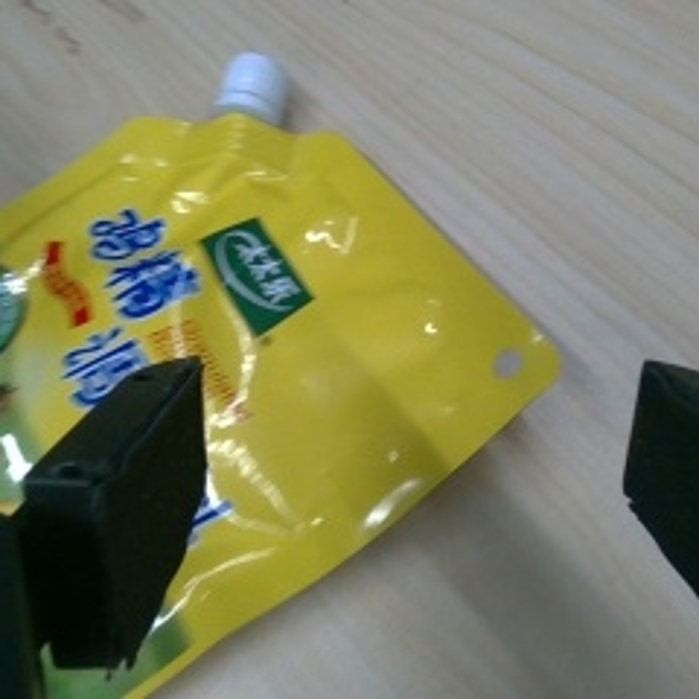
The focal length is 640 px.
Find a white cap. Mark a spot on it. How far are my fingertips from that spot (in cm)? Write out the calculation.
Where the fingertips would meet: at (404, 386), depth ≈ 11.2 cm
White cap: at (254, 80), depth ≈ 21.1 cm
Forward = object depth − fingertip depth = 21.1 − 11.2 = 9.9 cm
Right of the fingertips ≈ -4.2 cm
Down from the fingertips ≈ -9.6 cm
Straight-line distance = √(forward² + right² + down²) = √(9.9² + (-4.2)² + (-9.6)²) = 14.4 cm
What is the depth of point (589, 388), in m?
0.17
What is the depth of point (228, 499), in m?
0.15
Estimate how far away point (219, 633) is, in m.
0.14
